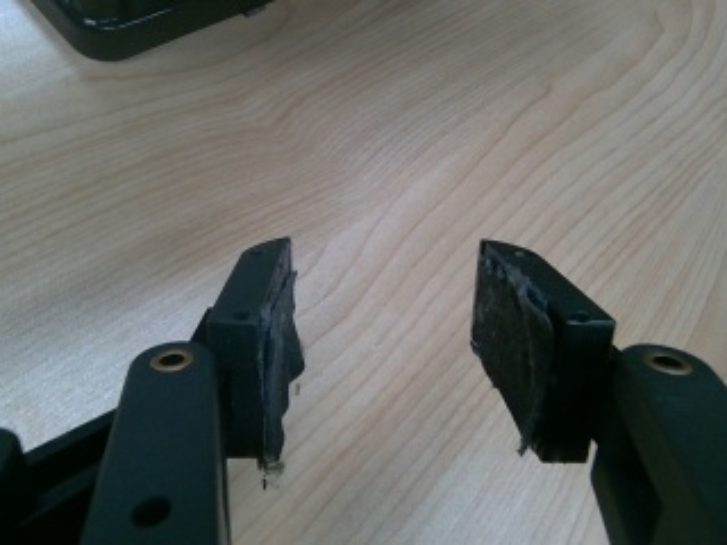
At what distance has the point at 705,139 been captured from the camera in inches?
10.83

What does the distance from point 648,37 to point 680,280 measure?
0.167m

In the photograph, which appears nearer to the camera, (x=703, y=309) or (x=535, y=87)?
(x=703, y=309)

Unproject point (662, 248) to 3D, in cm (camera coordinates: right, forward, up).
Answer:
(13.2, 22.5, 1.1)

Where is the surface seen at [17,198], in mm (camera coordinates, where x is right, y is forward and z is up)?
(-99, 135, 21)

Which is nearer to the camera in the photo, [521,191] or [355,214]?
[355,214]

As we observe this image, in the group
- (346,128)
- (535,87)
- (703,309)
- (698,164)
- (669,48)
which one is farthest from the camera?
(669,48)

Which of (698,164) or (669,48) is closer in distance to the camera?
(698,164)

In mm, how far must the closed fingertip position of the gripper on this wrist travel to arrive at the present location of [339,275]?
51

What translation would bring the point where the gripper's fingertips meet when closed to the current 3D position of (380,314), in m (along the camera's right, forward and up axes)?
(0.002, 0.050, -0.012)

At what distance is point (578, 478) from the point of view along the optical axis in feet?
0.535

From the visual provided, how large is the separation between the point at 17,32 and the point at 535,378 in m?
0.188

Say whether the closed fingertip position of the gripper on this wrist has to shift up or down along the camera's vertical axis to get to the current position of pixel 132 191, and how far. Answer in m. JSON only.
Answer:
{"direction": "up", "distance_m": 0.027}

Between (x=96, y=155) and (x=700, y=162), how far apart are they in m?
0.284

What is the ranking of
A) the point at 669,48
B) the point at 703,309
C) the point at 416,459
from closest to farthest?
the point at 416,459, the point at 703,309, the point at 669,48

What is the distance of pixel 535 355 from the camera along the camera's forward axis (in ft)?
0.268

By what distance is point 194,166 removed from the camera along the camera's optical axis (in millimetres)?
159

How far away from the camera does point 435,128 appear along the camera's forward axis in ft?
0.674

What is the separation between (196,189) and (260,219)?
0.88 inches

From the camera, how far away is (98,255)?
0.449 ft

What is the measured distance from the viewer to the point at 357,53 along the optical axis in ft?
0.683

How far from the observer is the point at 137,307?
5.31 inches

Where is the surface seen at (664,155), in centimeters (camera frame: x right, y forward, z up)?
(15.1, 25.6, 5.9)

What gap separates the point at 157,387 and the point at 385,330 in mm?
101

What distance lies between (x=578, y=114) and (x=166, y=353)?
0.772 feet

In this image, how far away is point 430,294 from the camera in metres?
0.172

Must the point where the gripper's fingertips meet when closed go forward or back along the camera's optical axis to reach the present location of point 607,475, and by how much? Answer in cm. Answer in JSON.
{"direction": "back", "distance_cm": 3.9}
